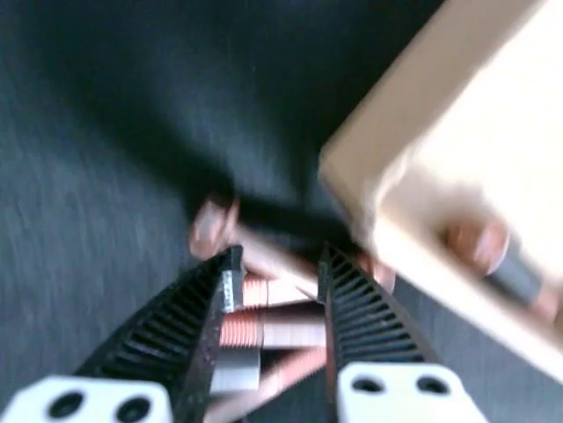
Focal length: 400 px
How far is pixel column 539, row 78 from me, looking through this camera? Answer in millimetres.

131 millimeters.

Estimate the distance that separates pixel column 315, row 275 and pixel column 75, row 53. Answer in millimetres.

105 millimeters.

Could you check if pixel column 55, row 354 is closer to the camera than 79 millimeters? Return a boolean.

False

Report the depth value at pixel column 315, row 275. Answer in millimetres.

149 millimeters.

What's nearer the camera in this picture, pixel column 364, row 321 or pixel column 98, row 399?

Pixel column 98, row 399.

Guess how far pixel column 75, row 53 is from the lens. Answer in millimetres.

111 millimeters.

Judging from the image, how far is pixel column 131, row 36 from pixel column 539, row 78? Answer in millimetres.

128 millimeters.

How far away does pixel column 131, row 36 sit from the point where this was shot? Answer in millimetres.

111 millimeters.

